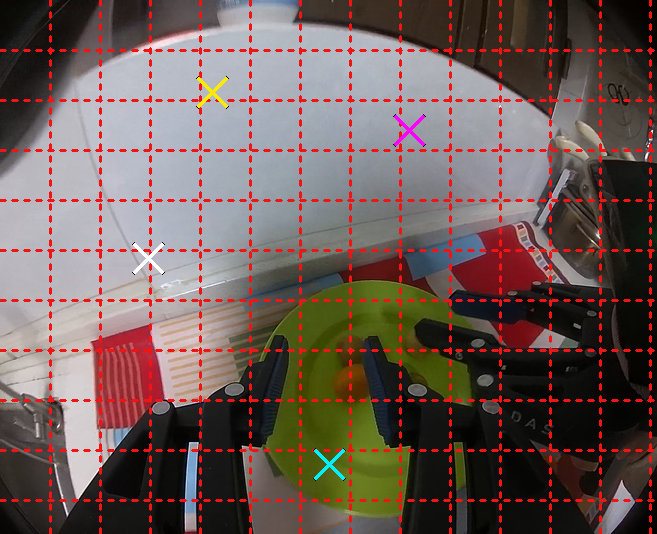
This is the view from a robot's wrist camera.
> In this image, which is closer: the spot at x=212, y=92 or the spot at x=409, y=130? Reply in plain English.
The spot at x=212, y=92 is in front.
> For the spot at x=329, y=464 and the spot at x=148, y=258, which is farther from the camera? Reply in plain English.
Farther: the spot at x=148, y=258
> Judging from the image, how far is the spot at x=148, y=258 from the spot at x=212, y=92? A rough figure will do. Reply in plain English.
It's about 0.15 m.
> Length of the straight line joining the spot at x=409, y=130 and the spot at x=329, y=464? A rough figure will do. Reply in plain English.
About 0.29 m apart.
